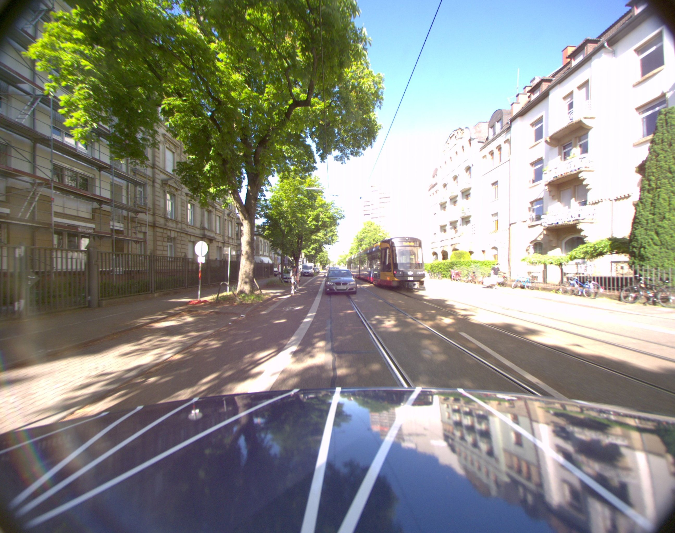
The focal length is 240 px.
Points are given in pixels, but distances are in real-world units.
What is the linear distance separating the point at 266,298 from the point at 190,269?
5789 millimetres

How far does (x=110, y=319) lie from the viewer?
7096 mm

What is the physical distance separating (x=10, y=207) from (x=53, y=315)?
7.97 metres

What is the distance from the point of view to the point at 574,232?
1718cm

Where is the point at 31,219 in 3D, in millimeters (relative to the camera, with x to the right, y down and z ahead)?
(-14319, -2329, 11054)

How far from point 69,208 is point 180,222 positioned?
9.07 meters

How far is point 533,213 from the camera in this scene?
845 inches

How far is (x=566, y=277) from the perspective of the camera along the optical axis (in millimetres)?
17667

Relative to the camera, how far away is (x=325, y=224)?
27607 millimetres

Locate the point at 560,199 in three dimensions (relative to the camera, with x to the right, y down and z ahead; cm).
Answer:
(1706, -538, 1827)

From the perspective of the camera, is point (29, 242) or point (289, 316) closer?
point (289, 316)

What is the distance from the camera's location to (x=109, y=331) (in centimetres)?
594

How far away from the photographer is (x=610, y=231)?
50.1 feet

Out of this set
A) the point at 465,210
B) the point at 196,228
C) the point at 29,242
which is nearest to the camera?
the point at 29,242

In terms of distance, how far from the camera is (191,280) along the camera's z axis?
13.9 m

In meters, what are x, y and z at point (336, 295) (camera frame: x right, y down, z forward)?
(-0.14, 1.50, 13.60)

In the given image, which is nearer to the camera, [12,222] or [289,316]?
[289,316]

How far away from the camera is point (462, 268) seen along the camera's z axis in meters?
23.0

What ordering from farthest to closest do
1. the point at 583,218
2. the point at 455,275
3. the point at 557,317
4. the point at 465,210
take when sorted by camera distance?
the point at 465,210 → the point at 455,275 → the point at 583,218 → the point at 557,317

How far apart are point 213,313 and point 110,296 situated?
4395 millimetres

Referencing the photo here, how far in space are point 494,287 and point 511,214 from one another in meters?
12.5

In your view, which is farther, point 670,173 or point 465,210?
point 465,210

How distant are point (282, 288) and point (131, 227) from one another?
11.2 meters
